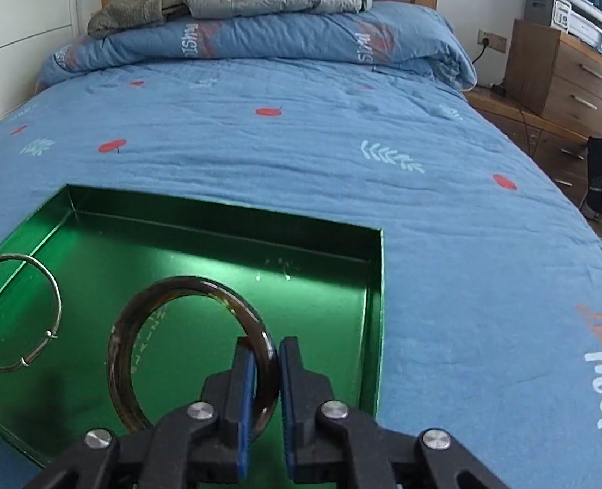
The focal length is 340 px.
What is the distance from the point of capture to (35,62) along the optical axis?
3.276 feet

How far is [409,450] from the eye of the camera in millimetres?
63

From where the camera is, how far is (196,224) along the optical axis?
0.879 ft

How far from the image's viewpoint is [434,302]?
23.7cm

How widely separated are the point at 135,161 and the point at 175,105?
23.4 centimetres

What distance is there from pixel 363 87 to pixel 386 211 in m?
0.53

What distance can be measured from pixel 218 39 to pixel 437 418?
1.07 m

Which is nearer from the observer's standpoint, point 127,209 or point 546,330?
point 546,330

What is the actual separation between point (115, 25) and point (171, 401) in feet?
3.94

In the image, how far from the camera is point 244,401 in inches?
3.04

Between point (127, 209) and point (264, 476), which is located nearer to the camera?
point (264, 476)

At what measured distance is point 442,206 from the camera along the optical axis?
0.35m

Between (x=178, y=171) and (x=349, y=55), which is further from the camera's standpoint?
(x=349, y=55)

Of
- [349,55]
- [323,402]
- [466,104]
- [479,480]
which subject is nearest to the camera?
[479,480]

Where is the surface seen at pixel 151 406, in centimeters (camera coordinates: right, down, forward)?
(-8.1, 9.0, 15.6)

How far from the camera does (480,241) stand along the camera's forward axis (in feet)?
0.99

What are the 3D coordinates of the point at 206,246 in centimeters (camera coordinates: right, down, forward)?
(-7.5, 0.2, 25.9)

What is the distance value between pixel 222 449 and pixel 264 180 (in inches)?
12.29

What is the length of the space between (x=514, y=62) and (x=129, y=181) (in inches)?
69.44

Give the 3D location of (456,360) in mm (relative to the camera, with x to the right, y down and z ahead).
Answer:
(106, 76, 198)

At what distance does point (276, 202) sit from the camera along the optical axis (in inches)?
12.85

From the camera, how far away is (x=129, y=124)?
0.47 metres

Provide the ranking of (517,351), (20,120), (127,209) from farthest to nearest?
(20,120), (127,209), (517,351)
